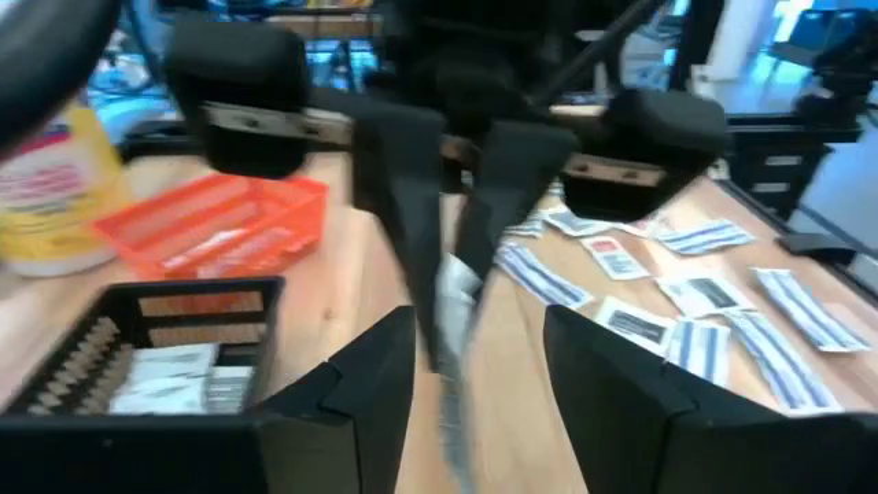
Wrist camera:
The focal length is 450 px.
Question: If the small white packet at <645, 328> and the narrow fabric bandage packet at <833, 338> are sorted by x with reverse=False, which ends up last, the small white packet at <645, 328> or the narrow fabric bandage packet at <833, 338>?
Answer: the narrow fabric bandage packet

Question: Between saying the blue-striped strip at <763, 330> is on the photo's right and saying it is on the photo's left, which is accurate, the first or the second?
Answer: the first

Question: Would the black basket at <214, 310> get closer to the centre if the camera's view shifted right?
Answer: no

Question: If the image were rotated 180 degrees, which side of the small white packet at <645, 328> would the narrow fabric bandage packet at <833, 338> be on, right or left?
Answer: left

